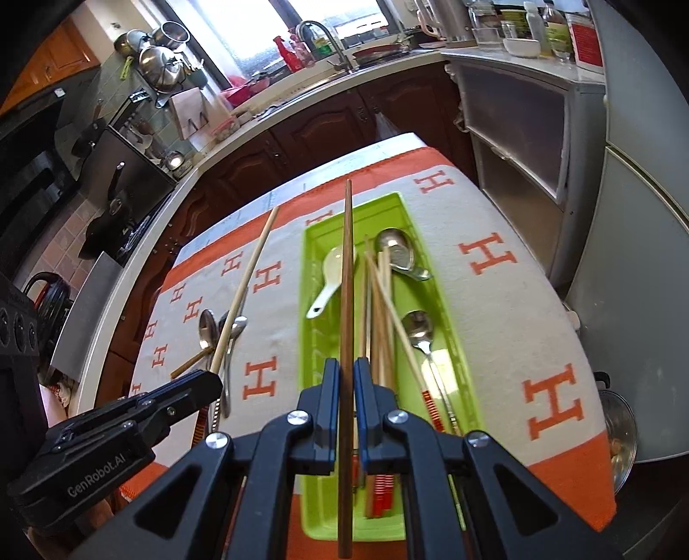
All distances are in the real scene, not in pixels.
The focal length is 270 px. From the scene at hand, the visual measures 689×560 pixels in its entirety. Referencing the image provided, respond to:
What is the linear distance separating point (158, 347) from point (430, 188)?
20.87 inches

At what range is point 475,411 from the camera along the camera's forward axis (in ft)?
0.409

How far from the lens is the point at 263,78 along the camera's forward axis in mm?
1024

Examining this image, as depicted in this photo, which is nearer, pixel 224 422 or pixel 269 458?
pixel 269 458

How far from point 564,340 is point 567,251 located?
614 mm

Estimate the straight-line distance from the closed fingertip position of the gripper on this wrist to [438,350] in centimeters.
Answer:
10.0

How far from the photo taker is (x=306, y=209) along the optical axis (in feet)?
1.362

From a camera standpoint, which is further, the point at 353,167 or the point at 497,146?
the point at 497,146

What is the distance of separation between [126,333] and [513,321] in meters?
0.743

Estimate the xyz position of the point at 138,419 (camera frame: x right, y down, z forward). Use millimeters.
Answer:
(-88, 52, 77)

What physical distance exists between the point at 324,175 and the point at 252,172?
643mm

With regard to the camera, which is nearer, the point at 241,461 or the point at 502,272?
the point at 241,461

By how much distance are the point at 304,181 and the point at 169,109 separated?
962 millimetres

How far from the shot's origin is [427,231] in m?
0.276

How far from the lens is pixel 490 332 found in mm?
188

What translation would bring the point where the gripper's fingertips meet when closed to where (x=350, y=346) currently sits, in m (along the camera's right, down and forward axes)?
(0.001, -0.012, 0.001)

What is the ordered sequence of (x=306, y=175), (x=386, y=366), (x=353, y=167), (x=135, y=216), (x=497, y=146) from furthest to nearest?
(x=135, y=216) → (x=497, y=146) → (x=306, y=175) → (x=353, y=167) → (x=386, y=366)

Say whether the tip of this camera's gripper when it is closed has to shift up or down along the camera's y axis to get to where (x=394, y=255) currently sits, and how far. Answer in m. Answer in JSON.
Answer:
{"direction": "up", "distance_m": 0.078}

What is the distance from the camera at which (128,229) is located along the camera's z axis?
27.84 inches

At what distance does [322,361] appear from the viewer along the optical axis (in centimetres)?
21.9

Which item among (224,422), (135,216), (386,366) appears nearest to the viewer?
(386,366)

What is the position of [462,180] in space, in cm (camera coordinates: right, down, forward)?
(15.7, -15.6, 30.3)

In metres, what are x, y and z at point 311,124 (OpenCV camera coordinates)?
(-0.127, -0.644, 0.824)

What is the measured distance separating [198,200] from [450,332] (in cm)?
103.6

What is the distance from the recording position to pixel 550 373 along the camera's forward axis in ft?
0.480

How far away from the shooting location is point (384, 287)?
236 millimetres

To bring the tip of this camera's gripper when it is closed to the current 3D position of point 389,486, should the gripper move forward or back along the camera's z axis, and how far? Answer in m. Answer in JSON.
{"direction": "forward", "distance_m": 0.019}
